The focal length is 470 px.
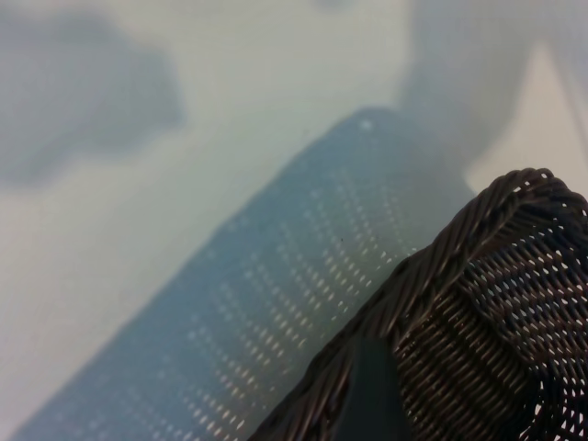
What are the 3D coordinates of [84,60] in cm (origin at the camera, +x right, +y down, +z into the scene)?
(-7.7, -5.3, 17.1)

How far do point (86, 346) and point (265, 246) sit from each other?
74 mm

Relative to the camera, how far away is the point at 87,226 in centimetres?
16.9

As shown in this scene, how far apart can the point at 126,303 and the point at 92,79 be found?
0.268ft

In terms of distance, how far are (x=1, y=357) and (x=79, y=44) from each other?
0.110 metres

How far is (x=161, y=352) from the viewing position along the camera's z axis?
0.177 meters

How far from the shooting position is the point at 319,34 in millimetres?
198

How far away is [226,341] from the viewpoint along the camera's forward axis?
7.34 inches

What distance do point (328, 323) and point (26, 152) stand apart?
132 mm

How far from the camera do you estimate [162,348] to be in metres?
0.177

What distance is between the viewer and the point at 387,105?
0.210 metres

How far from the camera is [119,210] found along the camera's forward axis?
6.82 inches

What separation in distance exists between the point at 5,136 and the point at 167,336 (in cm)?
9.0

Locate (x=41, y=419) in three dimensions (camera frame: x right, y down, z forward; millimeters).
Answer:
(-87, 72, 162)

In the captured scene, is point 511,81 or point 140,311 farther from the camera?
point 511,81

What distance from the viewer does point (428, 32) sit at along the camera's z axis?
0.728ft

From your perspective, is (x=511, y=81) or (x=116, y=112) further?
(x=511, y=81)

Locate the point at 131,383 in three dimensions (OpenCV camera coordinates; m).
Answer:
(-0.061, 0.064, 0.173)

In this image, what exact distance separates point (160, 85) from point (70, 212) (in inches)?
2.21

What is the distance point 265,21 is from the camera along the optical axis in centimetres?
19.1
